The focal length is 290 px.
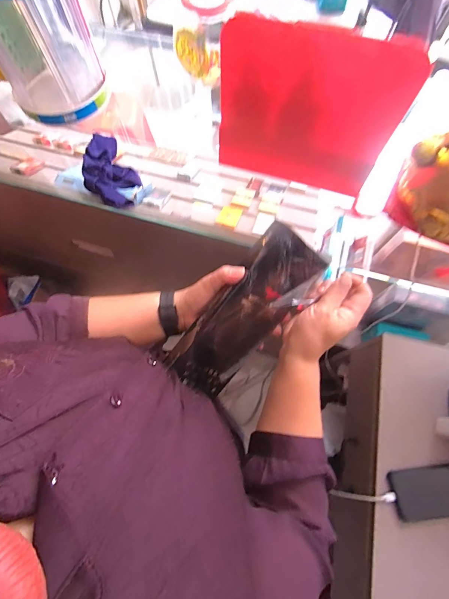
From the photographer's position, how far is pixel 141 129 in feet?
4.893

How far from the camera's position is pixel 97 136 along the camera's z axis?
1.860 feet

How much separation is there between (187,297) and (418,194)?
0.430 meters

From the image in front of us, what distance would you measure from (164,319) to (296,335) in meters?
0.177

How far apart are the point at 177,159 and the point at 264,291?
89.1cm

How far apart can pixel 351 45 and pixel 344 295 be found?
0.303 meters

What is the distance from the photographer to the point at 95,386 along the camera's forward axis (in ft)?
0.822

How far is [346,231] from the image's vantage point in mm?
963

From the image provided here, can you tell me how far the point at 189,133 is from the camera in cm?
218.3

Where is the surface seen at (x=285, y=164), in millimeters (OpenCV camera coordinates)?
(112, -251, 528)

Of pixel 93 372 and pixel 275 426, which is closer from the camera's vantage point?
pixel 93 372

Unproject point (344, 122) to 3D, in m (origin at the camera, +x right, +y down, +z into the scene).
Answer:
(0.178, -0.265, 0.428)

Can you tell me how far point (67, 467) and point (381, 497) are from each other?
57.7 cm

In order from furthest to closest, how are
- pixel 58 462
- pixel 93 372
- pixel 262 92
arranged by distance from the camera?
pixel 262 92 → pixel 93 372 → pixel 58 462

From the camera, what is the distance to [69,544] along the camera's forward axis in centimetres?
15.0

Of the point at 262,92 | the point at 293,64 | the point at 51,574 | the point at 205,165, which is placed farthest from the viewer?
the point at 205,165

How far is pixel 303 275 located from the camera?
398mm

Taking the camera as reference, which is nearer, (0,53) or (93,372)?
(93,372)

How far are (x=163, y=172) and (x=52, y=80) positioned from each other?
361 mm

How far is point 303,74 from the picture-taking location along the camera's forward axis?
0.393 m

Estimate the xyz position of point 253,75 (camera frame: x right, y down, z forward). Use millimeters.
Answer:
(42, -327, 411)

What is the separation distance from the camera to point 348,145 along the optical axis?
0.453 metres

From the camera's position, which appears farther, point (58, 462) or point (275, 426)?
point (275, 426)
